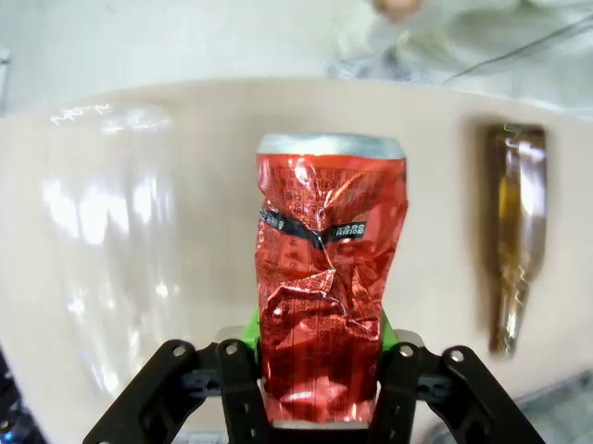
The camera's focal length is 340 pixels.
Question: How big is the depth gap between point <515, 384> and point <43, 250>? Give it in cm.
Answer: From the viewpoint, point <515, 384> is farther than point <43, 250> by approximately 5.8 cm.

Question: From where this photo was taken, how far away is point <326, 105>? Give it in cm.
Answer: Seen from the camera, point <326, 105> lies at a depth of 21.0 cm.

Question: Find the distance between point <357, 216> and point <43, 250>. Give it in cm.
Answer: Measured in 3D, the distance from point <357, 216> to point <43, 250> is 26.7 cm.

